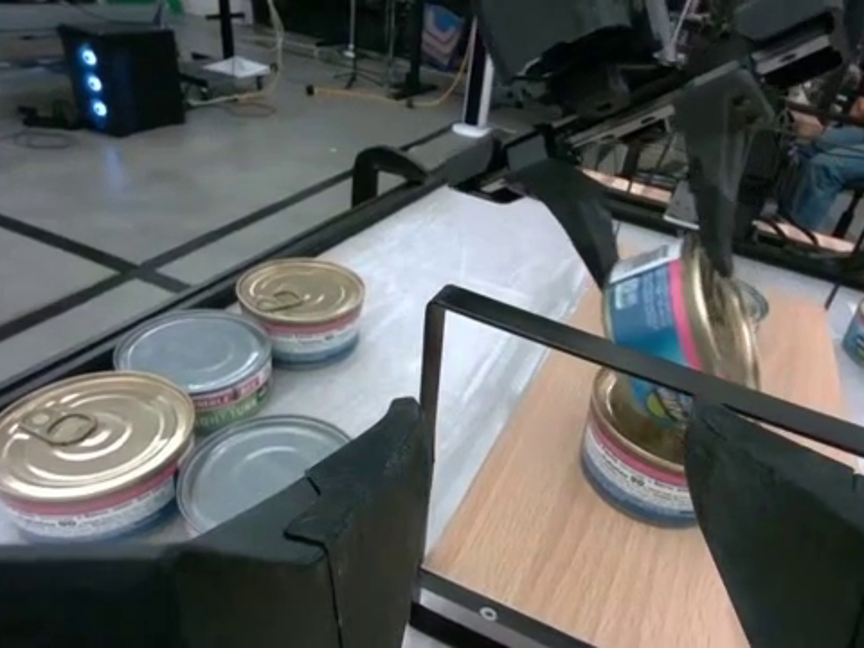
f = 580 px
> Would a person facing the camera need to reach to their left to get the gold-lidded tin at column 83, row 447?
no
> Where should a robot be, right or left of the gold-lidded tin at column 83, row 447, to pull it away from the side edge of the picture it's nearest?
right
